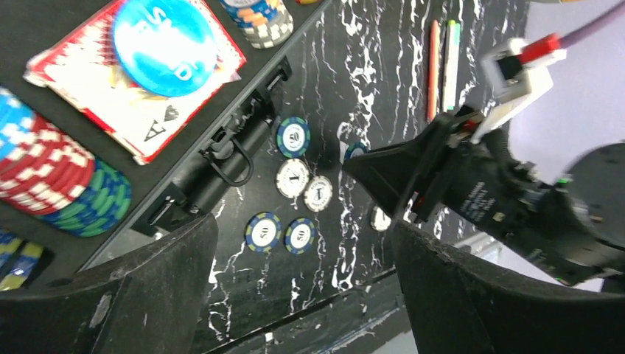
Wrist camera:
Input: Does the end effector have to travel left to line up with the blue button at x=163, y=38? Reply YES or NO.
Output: YES
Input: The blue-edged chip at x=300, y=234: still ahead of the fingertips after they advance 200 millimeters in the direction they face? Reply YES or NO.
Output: NO
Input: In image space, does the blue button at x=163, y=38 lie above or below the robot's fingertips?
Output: above
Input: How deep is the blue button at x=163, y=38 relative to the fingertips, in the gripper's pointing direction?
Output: 71 millimeters
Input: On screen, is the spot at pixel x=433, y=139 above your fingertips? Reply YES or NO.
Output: YES
